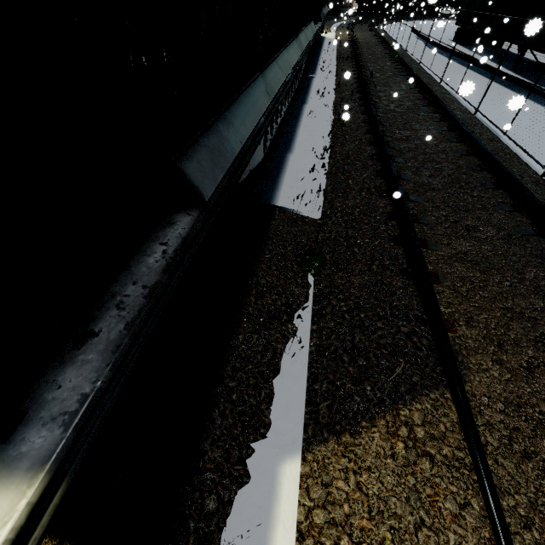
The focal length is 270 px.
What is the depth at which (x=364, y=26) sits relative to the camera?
26.1 m

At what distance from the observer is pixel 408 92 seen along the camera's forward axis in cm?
945

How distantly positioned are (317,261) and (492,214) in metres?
3.24

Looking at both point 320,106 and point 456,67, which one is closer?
point 320,106

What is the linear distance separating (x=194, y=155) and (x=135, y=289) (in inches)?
36.0

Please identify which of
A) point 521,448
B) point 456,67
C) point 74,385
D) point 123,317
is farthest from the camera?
point 456,67

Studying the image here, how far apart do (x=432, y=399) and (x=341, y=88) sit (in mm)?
10729

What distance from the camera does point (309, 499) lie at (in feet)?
6.17

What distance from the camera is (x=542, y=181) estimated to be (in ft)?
17.6

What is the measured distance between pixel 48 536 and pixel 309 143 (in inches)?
262

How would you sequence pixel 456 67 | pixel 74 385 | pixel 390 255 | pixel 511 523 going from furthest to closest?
pixel 456 67
pixel 390 255
pixel 511 523
pixel 74 385

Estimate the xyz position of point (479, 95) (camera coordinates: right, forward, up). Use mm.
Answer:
(7898, 10422, 6758)

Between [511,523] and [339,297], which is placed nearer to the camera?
[511,523]

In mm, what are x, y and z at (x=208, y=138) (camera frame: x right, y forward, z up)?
(-426, 1804, 888)

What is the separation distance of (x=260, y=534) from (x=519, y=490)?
1.80m

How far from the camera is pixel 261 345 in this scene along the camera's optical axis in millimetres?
2711

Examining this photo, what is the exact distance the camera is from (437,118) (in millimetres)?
7441

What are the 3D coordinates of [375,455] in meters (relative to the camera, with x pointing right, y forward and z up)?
(0.77, 2.02, -1.35)

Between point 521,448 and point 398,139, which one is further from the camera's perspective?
point 398,139

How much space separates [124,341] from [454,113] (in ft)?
33.7

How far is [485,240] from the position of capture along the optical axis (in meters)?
3.86

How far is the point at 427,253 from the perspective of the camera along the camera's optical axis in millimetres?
3605

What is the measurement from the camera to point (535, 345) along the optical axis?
2693 mm
